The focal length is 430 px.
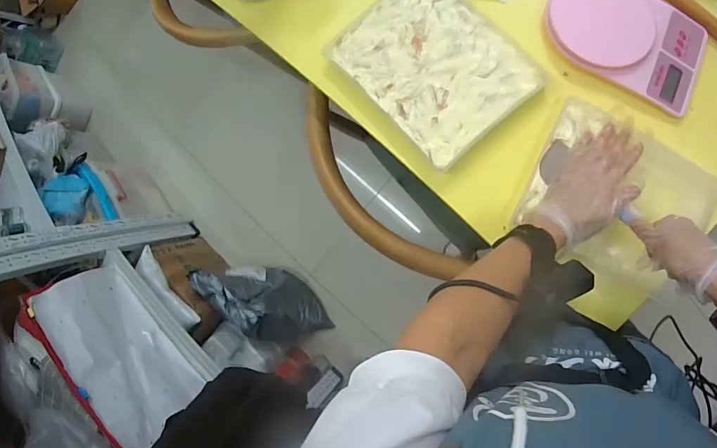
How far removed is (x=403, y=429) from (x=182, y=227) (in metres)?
1.49

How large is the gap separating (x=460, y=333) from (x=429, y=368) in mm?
57

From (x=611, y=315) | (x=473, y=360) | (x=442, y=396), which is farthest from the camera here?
(x=611, y=315)

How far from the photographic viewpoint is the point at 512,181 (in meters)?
0.51

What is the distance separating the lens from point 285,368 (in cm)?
133.1

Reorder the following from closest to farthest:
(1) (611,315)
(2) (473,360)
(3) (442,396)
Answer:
(3) (442,396) → (2) (473,360) → (1) (611,315)

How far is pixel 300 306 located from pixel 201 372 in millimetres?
420

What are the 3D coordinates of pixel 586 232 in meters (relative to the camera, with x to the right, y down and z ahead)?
(0.244, 0.004, 0.419)

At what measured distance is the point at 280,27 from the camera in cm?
59.6

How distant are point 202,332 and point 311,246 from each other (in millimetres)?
477

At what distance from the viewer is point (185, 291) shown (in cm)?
126.3

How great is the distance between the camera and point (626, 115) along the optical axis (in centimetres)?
43.5

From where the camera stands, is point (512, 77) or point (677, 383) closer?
point (677, 383)

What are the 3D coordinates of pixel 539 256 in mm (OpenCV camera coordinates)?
(176, 29, 394)

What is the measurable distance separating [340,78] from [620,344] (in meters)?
0.47

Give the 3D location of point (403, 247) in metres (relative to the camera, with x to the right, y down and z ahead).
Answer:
(0.061, 0.032, 0.591)

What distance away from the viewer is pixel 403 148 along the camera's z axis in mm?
536

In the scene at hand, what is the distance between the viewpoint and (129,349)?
94.8cm

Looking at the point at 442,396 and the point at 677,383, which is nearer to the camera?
the point at 442,396

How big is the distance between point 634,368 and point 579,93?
33.4cm

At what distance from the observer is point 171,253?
53.86 inches

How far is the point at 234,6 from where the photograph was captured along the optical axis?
0.61 metres
